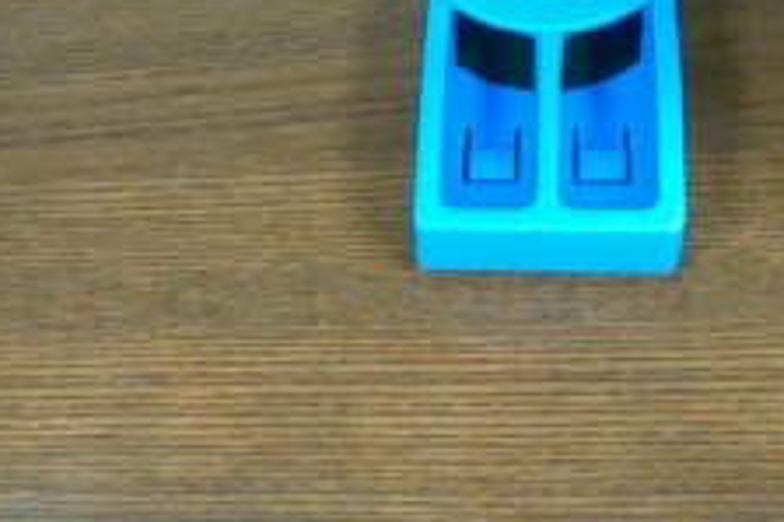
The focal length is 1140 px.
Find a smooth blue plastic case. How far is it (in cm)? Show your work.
Location: (554, 152)
Endpoints: (428, 24), (677, 24)
Size in pixels = 677 - 428 = 249 px
Real size ≈ 5.2 cm
Distance from the camera = focal length × real size / size in pixels = 1140 × 5.2 / 249 = 23.8 cm
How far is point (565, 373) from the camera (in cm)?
22.3
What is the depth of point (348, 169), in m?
0.258
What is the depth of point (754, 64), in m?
0.257
